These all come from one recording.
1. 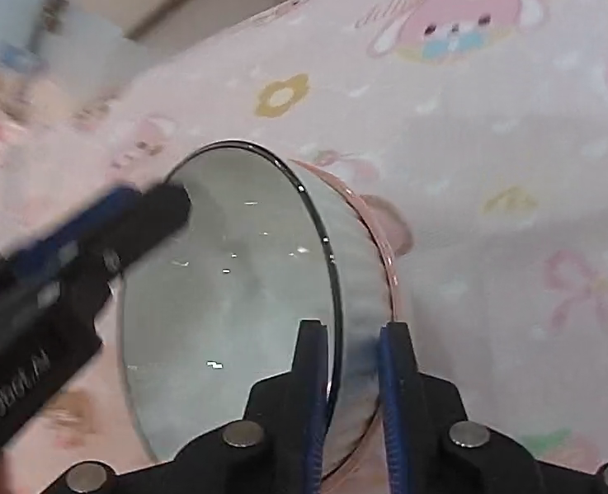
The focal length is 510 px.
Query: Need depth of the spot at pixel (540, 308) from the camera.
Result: 0.169 meters
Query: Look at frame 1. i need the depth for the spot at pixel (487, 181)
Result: 0.193 meters
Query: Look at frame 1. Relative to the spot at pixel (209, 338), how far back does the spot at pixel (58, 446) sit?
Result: 0.157 meters
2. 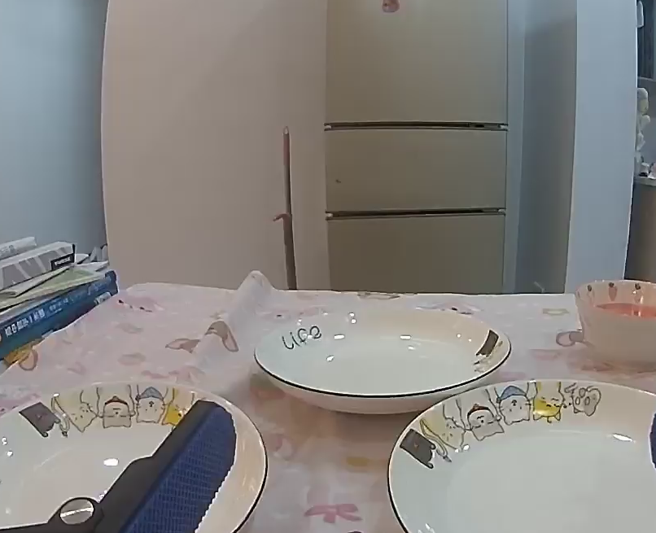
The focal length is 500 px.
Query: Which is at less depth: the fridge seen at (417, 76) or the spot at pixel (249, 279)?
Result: The spot at pixel (249, 279)
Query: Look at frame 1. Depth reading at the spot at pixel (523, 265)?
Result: 0.177 meters
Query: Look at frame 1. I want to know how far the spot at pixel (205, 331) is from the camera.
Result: 0.176 meters
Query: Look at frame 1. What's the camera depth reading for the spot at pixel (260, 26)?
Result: 0.302 meters
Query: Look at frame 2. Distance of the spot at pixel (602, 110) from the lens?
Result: 1.379 meters
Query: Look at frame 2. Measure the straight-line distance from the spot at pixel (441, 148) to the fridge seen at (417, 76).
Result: 0.218 meters
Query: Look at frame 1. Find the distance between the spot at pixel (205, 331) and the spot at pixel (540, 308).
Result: 0.121 meters
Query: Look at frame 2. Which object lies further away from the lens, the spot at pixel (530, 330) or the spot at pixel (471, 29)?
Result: The spot at pixel (471, 29)
